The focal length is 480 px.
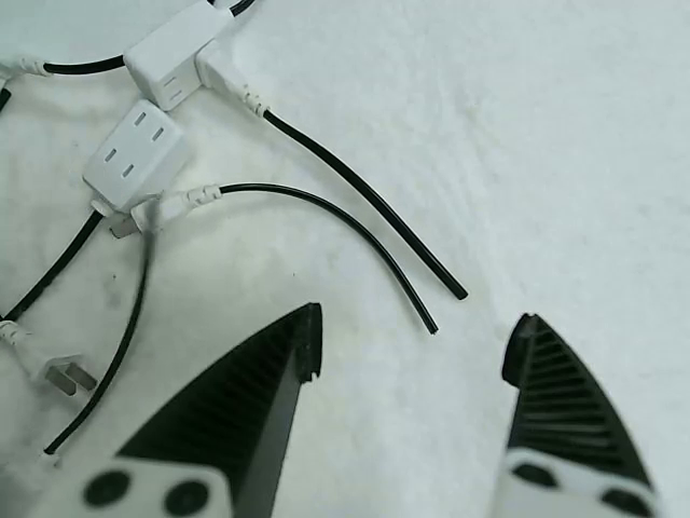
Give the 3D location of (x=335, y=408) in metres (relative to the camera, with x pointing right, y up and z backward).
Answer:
(-0.009, -0.067, -0.217)

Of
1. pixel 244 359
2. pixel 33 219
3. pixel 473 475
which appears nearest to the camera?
pixel 244 359

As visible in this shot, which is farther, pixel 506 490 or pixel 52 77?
pixel 52 77

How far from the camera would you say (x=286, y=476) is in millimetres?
215

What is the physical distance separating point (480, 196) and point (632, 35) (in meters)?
0.108

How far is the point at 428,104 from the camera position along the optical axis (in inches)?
9.26

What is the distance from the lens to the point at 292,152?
23.7 centimetres

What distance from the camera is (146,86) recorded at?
224 mm

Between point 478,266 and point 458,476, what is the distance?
0.092m

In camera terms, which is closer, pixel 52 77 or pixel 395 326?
pixel 395 326

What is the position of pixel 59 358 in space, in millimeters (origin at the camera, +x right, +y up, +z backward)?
(-134, -45, -220)

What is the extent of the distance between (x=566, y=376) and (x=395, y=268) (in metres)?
0.122

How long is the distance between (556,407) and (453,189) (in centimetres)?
14.8

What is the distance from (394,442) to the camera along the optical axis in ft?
0.700

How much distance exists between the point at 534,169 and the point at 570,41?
67mm

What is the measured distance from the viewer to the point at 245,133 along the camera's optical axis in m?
0.241

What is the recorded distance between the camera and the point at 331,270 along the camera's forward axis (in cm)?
22.7

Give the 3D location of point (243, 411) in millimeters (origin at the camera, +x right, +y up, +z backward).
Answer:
(-22, -29, -93)

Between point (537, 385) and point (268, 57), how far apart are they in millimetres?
210

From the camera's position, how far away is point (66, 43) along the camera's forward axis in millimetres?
257

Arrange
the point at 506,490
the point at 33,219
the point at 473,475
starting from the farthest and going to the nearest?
the point at 33,219 > the point at 473,475 > the point at 506,490

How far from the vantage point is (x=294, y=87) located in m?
0.242
